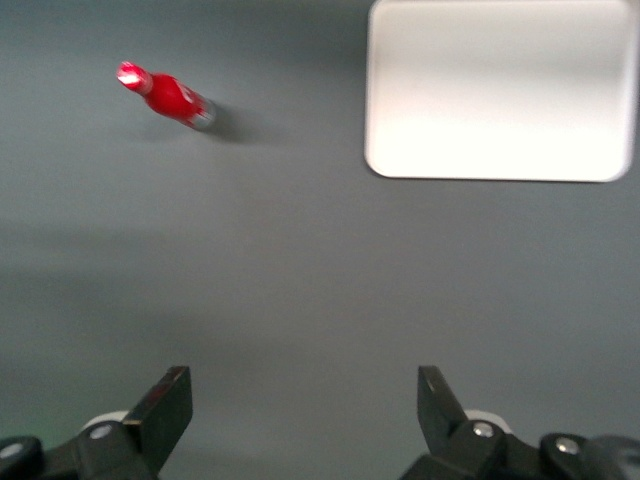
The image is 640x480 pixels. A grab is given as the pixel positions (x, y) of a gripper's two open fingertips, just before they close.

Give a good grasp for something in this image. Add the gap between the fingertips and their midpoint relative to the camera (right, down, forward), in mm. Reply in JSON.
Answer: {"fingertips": [[141, 105], [159, 68]], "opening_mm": 48, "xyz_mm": [-204, -180, 448]}

